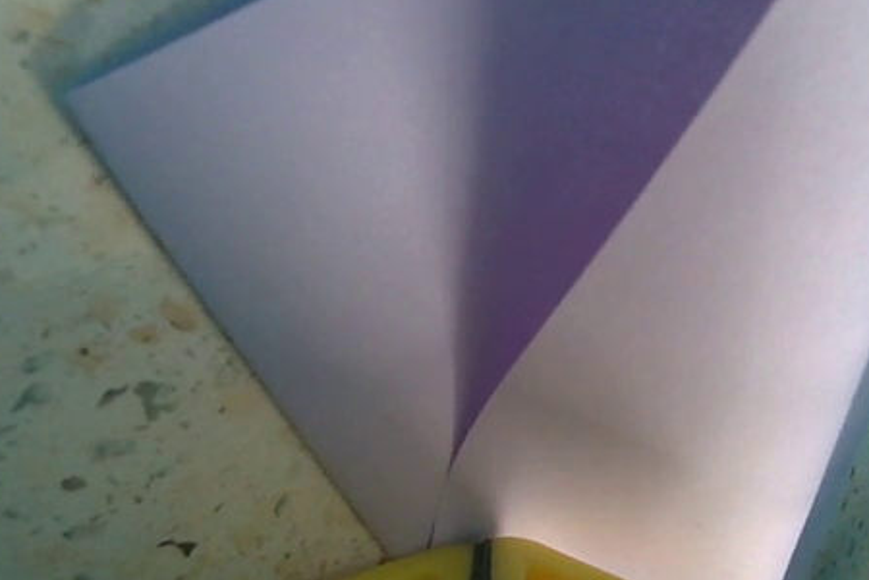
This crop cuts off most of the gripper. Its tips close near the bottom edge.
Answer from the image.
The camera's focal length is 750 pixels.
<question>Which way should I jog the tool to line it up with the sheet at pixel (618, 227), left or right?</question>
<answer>right</answer>
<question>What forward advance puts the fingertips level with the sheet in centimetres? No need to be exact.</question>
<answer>about 2 cm</answer>
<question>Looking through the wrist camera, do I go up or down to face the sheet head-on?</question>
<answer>up</answer>
